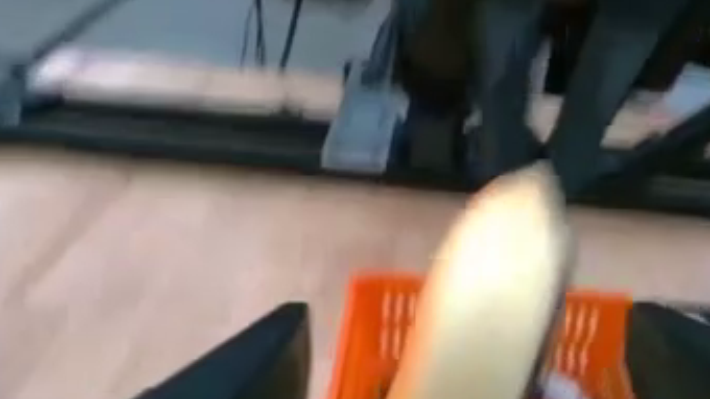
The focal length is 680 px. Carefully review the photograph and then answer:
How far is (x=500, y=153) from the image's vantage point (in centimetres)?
16.1

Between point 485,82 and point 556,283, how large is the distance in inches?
2.17

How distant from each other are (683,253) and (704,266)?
0.054 feet

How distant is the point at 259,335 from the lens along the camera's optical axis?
0.093 meters

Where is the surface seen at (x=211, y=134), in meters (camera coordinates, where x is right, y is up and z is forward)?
(-0.113, 0.052, 0.552)

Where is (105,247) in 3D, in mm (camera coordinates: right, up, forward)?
(-165, -32, 462)

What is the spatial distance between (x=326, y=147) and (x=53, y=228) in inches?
7.89

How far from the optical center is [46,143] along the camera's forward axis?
54.6cm

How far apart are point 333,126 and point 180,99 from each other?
0.145m

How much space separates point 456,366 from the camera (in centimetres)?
13.0

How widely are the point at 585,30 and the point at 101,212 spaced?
0.392 m

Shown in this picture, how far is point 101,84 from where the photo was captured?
62.7 cm

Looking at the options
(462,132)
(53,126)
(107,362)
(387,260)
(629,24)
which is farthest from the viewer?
(53,126)

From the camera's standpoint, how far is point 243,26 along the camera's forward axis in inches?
112.45

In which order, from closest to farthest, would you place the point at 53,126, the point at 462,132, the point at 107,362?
the point at 107,362 < the point at 462,132 < the point at 53,126

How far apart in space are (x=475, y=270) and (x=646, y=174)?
401mm

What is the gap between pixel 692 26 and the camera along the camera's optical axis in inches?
6.57

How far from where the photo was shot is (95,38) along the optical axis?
2.708 meters

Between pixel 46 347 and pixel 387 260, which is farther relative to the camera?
pixel 387 260

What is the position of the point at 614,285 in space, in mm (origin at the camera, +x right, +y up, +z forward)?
(173, -57, 438)

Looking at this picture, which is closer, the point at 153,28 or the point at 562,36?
the point at 562,36

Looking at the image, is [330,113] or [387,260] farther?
[330,113]

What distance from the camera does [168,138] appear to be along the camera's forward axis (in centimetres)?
54.5
